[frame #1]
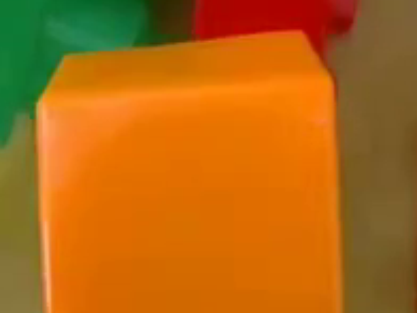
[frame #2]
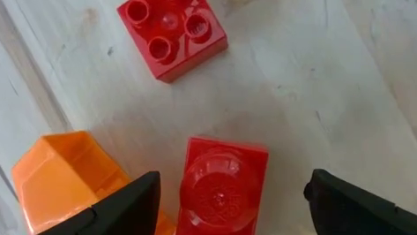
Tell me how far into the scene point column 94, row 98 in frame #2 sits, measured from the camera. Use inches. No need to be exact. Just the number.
5
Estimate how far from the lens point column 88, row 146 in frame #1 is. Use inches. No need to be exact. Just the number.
3
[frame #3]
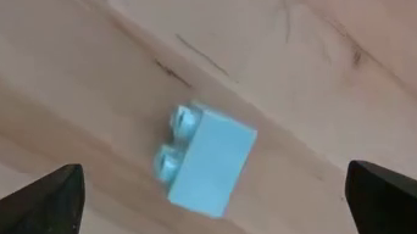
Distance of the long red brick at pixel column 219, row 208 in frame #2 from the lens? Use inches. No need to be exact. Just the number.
4
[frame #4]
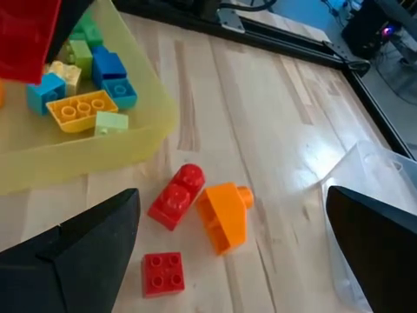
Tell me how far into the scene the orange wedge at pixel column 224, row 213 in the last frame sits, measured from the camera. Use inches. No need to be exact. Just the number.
11
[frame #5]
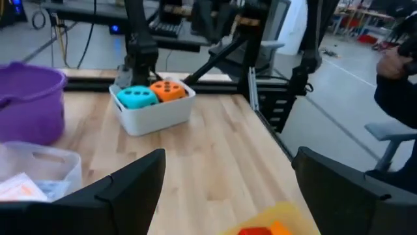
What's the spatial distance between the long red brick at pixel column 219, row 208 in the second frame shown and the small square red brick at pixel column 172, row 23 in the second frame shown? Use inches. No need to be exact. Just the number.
3
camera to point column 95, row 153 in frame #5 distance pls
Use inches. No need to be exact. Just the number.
18
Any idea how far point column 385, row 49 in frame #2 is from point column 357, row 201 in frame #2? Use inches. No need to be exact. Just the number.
3
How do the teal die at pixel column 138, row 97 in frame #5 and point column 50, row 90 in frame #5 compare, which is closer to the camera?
point column 50, row 90 in frame #5
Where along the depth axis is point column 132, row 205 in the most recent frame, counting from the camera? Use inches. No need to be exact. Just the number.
3
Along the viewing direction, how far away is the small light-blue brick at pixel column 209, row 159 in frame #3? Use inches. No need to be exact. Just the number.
5
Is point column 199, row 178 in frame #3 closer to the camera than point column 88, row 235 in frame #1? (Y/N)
N
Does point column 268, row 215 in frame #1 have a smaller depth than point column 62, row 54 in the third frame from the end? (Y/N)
Y
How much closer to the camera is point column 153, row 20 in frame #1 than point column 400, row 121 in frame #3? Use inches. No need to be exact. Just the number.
2
